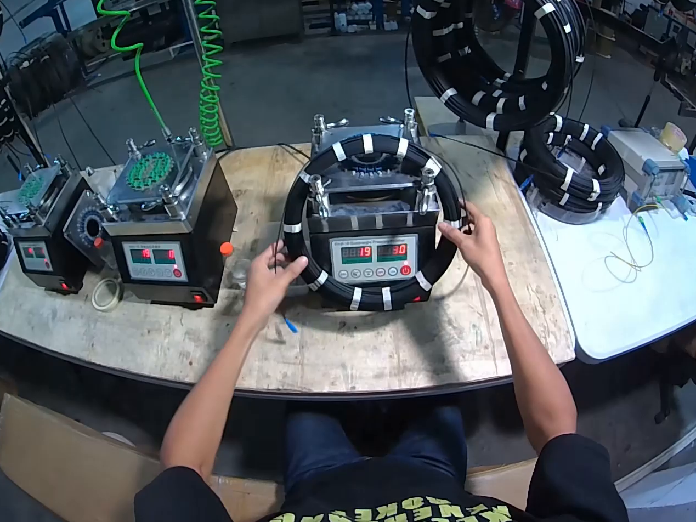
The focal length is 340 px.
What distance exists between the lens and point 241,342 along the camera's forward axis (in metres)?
0.475

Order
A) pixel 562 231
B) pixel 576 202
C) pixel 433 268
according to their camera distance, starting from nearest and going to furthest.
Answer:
pixel 433 268, pixel 576 202, pixel 562 231

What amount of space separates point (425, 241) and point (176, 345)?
57.4cm

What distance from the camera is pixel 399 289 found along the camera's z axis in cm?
59.2

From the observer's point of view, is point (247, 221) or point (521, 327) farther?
point (247, 221)

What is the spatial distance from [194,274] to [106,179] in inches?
22.44

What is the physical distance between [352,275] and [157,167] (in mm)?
442

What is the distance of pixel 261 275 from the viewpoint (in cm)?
51.5

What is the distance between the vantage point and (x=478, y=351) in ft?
2.065

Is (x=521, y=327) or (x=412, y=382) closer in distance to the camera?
(x=521, y=327)

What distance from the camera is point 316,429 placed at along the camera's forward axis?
0.678 metres

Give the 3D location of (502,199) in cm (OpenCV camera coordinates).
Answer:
(42.3, -15.6, 83.8)

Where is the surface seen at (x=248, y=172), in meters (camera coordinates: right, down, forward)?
(-0.302, -0.263, 0.961)

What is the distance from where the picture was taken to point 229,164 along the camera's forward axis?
984mm

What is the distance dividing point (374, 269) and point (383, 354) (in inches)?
6.93

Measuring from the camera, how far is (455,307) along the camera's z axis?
0.687 m

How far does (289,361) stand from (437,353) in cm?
29.4

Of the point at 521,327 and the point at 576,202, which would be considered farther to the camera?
the point at 576,202

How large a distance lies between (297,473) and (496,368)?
1.433 feet

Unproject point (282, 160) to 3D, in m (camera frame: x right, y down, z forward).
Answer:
(-0.199, -0.305, 0.981)

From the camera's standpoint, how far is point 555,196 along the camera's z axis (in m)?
0.775

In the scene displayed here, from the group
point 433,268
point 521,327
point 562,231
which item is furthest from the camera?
point 562,231

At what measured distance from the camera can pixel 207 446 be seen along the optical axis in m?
0.377
